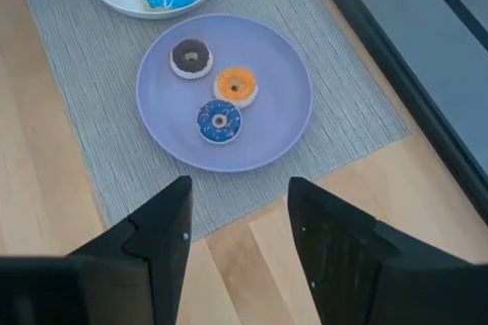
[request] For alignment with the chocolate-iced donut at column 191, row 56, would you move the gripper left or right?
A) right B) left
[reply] B) left
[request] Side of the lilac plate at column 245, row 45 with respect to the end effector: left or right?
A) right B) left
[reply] A) right
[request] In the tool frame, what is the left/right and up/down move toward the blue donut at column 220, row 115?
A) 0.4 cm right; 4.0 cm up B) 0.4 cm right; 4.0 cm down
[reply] B) 0.4 cm right; 4.0 cm down
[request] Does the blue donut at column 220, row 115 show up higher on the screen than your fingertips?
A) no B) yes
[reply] B) yes
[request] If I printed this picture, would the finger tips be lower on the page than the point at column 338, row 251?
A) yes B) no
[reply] B) no
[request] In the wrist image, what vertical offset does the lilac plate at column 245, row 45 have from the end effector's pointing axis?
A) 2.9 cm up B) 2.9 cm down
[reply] A) 2.9 cm up
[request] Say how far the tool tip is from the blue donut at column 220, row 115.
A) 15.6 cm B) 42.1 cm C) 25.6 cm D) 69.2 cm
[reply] C) 25.6 cm
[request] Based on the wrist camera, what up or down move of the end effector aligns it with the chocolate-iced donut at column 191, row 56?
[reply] 1.9 cm up
